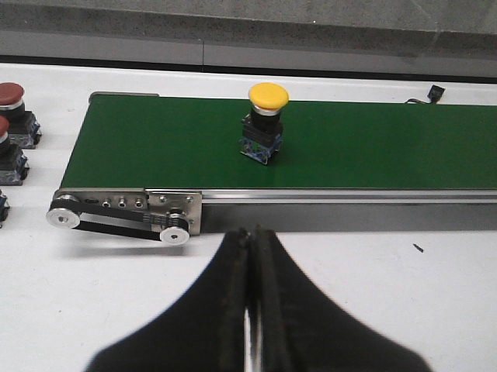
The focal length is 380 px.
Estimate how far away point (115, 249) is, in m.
0.383
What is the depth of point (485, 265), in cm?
41.2
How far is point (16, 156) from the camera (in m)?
0.416
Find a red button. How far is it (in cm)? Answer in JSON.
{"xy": [11, 91], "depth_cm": 42.7}
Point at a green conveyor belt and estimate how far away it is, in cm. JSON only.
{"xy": [166, 142], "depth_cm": 40.1}
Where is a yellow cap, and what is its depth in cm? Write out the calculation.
Pixel: (269, 96)
Opposite edges: (249, 92), (288, 99)
Apparent size = √((288 − 249)² + (99 − 92)²) = 40 px
True size ≈ 3.6 cm
Distance from the camera = focal length × true size ÷ apparent size = 380 × 3.6 ÷ 40 = 34.2 cm
